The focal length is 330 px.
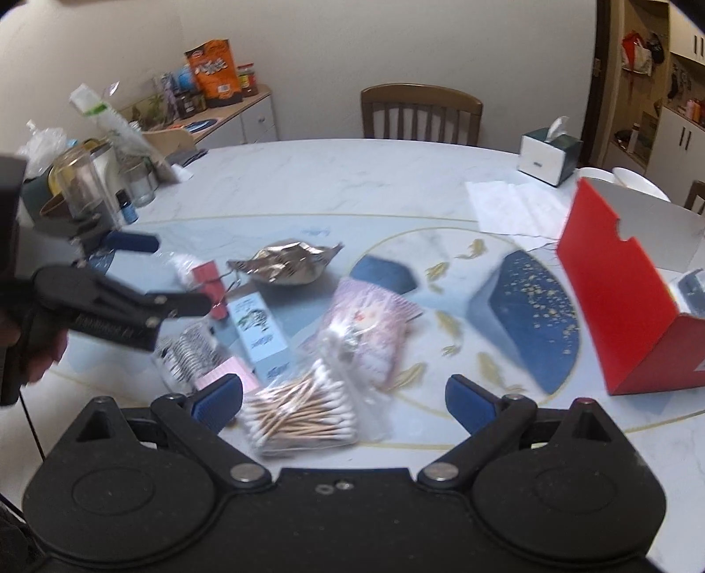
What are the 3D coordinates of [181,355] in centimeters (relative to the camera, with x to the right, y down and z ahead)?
(-14.2, 4.7, 25.5)

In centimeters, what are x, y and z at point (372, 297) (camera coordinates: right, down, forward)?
(2.1, -0.3, 25.4)

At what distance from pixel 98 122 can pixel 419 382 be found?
25.28 inches

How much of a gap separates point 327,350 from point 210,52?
113.7 cm

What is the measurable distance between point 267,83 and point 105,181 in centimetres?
91.3

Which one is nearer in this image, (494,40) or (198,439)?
(198,439)

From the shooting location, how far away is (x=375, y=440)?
218mm

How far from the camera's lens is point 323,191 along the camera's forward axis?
1.539 feet

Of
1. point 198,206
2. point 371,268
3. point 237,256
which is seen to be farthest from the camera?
point 198,206

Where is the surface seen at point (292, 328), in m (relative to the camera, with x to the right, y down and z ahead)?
(-0.048, 0.024, 0.294)

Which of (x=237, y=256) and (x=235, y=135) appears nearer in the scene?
(x=237, y=256)

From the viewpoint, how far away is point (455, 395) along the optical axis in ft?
0.38

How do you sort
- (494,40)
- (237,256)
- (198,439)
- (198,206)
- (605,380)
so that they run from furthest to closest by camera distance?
(494,40)
(198,206)
(237,256)
(605,380)
(198,439)

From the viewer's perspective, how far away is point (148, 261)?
387mm

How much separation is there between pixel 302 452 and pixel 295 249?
16.7cm

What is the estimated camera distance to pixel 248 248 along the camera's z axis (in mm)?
384

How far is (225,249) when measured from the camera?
387 mm

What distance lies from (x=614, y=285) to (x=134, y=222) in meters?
0.67

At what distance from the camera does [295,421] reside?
0.677ft

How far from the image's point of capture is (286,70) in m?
1.02

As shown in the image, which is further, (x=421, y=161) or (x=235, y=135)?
(x=235, y=135)

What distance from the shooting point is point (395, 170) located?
0.51 meters

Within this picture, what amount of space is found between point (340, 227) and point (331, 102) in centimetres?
98.5
